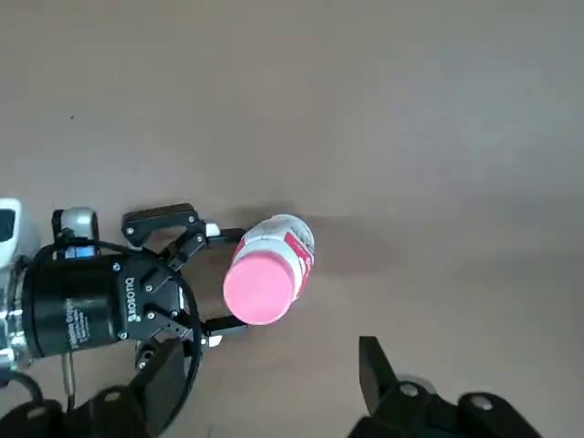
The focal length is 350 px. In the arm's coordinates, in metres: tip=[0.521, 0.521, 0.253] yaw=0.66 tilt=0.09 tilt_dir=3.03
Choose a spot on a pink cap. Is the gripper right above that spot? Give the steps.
Pink cap: at (258, 286)
Where the gripper would land: (282, 315)
Error right in the image ≈ -0.013 m
Error up in the image ≈ 0.016 m
Image right, in the arm's axes = (cos(yaw), sin(yaw)) = (cos(0.66), sin(0.66)) = (0.790, 0.613)
Image up, in the arm's axes = (-sin(yaw), cos(yaw)) = (-0.613, 0.790)
Move = error right * image right + error up * image up = -0.013 * (0.790, 0.613) + 0.016 * (-0.613, 0.790) = (-0.020, 0.005) m
New position = tip + move = (0.521, 0.521) + (-0.020, 0.005) = (0.501, 0.526) m
Length of the move = sqrt((-0.020)^2 + 0.005^2) = 0.021 m
Lined up (within 0.02 m)? 0.021 >= 0.02, so no
